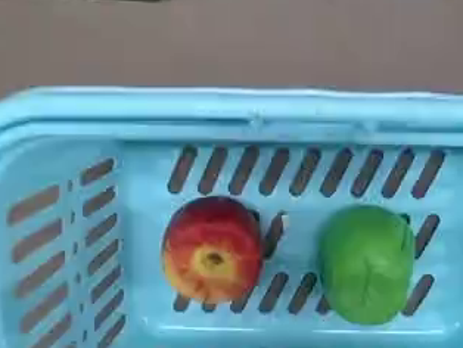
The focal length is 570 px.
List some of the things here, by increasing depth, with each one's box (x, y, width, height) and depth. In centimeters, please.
- green apple: [318, 206, 96, 118]; 35.1 cm
- red apple: [162, 196, 100, 108]; 35.8 cm

